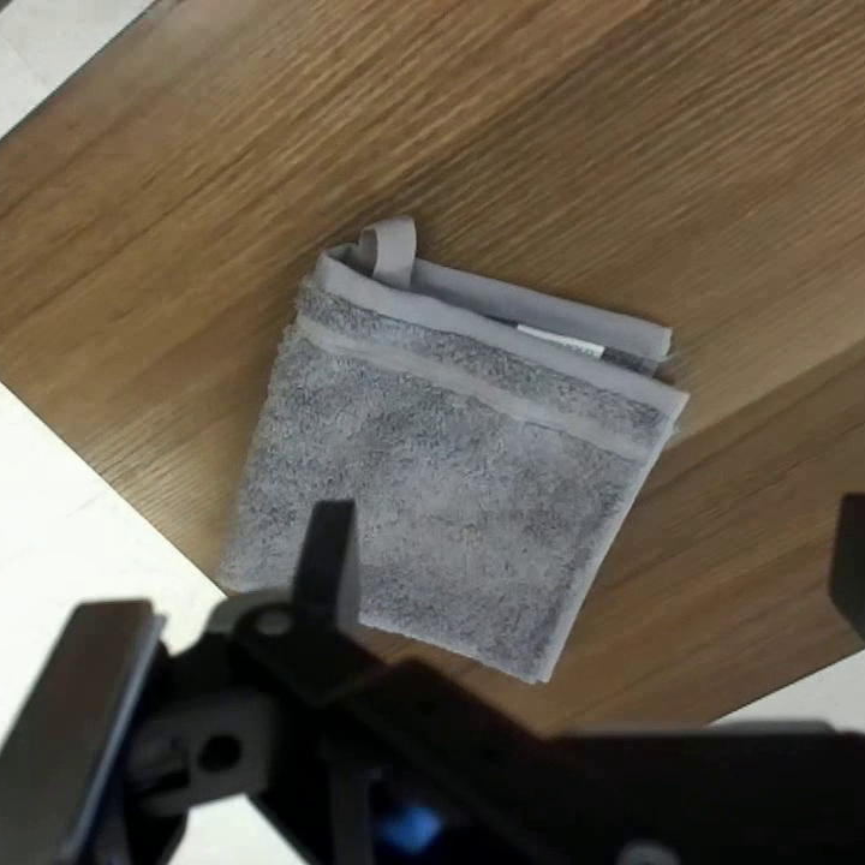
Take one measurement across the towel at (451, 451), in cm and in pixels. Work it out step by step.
Actual span ≈ 18.3 cm
Edge pixels: (268, 384), (626, 516)
Span in the image = √((626 − 268)² + (516 − 384)²) = 382 px
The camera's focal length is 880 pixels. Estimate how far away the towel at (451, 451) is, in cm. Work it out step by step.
Distance = focal length × actual span ÷ span in the image = 880 × 18.3 ÷ 382 = 42.2 cm
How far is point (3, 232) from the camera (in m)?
0.374
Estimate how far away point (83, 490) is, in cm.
128.0
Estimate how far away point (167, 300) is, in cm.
39.2
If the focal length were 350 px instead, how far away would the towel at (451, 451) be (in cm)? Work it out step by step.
Distance = focal length × actual span ÷ span in the image = 350 × 18.3 ÷ 382 = 16.8 cm
